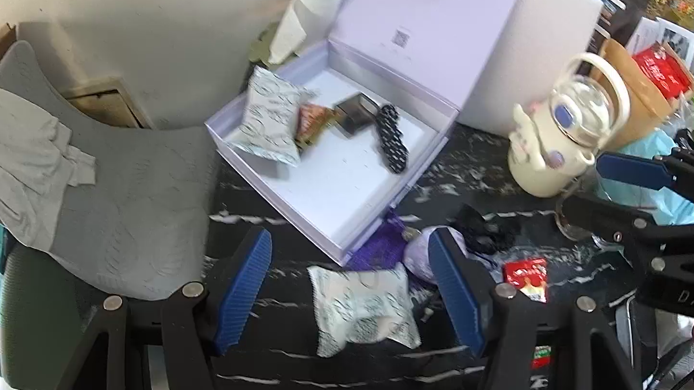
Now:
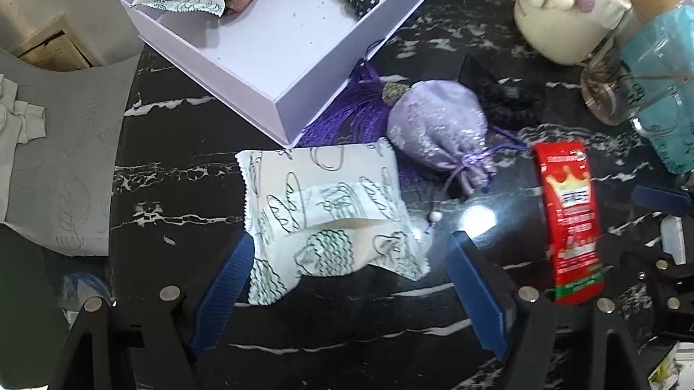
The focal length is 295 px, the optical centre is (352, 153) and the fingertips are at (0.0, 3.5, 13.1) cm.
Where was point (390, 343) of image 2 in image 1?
[393, 384]
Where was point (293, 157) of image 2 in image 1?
[348, 278]
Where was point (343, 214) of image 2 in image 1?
[376, 313]
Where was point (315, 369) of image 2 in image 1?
out of view
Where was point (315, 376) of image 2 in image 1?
out of view
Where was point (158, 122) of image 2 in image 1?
[243, 231]
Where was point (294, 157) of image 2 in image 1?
[348, 278]
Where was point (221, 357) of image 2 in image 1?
[283, 387]
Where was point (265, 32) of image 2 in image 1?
[323, 174]
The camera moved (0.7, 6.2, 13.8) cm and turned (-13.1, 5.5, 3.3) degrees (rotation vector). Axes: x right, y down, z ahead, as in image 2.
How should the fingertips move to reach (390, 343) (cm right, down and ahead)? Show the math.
Match in image 1: (393, 384)
Lens distortion: too large to triangulate
Depth by eye ≈ 17.5 cm
Right of the camera ≈ 2.7 cm
Down from the camera ≈ 13.3 cm
From the fingertips = (right, down, depth) − fingertips = (2.7, 13.3, 17.5) − (0.0, 3.5, 13.1) = (2.7, 9.8, 4.4) cm
If I closed now, would that point be between the fingertips? no
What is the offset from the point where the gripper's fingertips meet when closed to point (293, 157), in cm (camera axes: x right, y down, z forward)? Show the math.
Match in image 1: (348, 278)
Lens distortion: too large to triangulate
Depth by eye ≈ 19.2 cm
Right of the camera = (x − centre x) × depth ÷ focal length = (293 − 352) × 19.2 ÷ 295 = -3.8 cm
Down from the camera = (y − centre y) × depth ÷ focal length = (157 − 153) × 19.2 ÷ 295 = 0.3 cm
From the fingertips = (right, down, depth) − fingertips = (-3.8, 0.3, 19.2) − (0.0, 3.5, 13.1) = (-3.8, -3.2, 6.1) cm
If I closed now, would that point be between the fingertips? no
